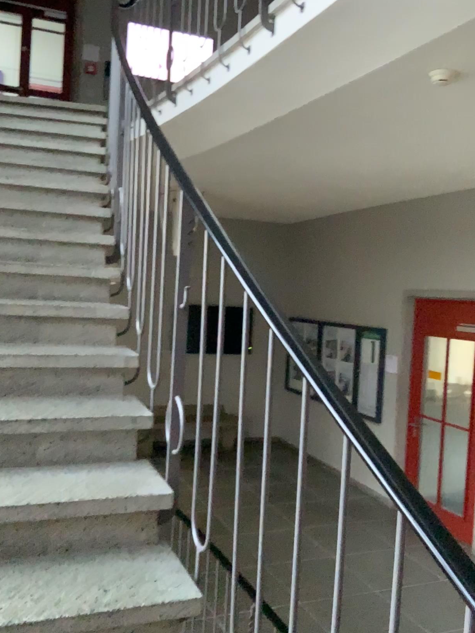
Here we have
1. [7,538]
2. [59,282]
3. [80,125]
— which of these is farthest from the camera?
[80,125]

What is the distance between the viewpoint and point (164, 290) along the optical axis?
2.18m

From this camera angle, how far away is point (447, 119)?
3.65 m

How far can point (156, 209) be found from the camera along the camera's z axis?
7.37ft

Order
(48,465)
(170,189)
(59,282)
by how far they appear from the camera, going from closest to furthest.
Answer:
(48,465)
(170,189)
(59,282)

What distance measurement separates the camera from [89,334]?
2.50 meters

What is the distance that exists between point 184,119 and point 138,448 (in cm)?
296

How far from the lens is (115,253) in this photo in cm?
334

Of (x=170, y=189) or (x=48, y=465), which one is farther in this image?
(x=170, y=189)

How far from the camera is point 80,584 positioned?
1.56m

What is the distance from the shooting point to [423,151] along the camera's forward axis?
4.34 metres

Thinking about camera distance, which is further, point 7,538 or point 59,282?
point 59,282

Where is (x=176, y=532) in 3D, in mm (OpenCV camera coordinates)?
(-182, 641, 1855)

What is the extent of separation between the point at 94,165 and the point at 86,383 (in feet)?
7.60

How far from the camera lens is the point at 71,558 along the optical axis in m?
1.68

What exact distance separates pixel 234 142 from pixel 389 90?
1519 mm

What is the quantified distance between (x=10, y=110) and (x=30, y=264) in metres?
2.16

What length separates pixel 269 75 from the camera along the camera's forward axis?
11.3ft

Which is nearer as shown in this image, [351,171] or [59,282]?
[59,282]

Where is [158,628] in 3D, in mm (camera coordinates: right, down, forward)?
(-194, 770, 1545)

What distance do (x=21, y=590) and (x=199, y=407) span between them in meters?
0.62

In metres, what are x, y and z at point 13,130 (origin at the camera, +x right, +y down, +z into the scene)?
(-1.54, -1.28, 4.25)

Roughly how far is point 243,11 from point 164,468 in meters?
2.64
